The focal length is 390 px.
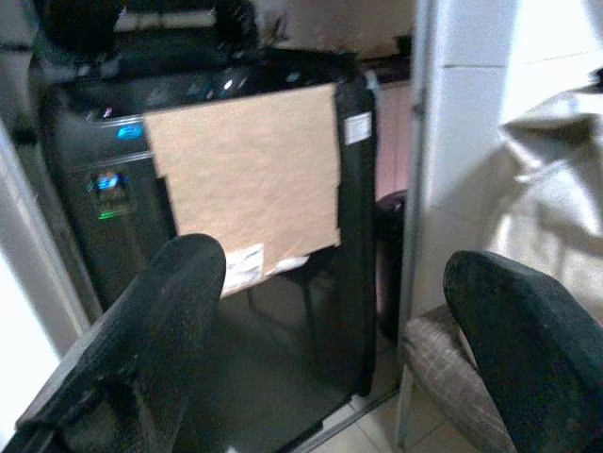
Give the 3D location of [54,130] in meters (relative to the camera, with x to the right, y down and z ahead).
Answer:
(-0.278, -0.106, 0.424)

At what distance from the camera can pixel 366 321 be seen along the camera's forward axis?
872mm

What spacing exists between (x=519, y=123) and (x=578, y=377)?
446mm

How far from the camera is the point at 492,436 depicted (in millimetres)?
486

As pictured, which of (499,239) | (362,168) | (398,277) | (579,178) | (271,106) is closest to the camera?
(579,178)

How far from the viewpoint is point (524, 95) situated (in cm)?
61.4

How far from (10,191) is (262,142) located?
0.307 metres

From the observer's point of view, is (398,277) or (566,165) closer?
(566,165)

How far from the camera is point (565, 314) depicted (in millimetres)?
66

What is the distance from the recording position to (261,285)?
2.092ft

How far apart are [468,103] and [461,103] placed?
1.4 centimetres

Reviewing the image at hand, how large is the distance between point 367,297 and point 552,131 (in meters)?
0.529

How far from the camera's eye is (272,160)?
56.7 centimetres

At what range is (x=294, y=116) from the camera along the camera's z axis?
57.1 cm

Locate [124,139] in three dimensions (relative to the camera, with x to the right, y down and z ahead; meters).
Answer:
(-0.214, -0.103, 0.455)

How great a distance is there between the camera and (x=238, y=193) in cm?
54.9

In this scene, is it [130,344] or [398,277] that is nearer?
[130,344]

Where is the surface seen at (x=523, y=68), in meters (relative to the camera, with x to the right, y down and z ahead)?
(0.342, -0.246, 0.596)

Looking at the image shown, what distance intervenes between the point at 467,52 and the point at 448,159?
178 mm

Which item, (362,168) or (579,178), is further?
(362,168)

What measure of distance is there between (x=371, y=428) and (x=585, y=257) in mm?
702

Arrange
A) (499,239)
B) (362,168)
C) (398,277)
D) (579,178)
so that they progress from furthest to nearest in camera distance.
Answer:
(398,277), (362,168), (499,239), (579,178)

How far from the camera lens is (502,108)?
0.581 m
